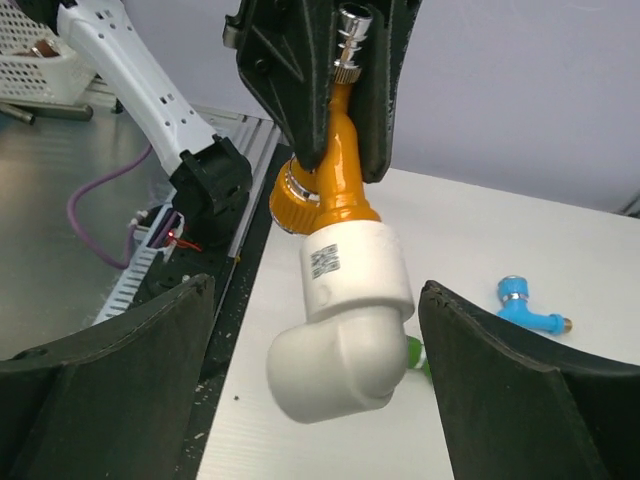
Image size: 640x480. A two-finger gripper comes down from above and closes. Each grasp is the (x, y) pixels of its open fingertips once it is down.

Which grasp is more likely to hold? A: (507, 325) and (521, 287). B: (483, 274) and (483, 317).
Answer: A

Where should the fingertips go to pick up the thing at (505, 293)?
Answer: [[529, 305], [530, 341]]

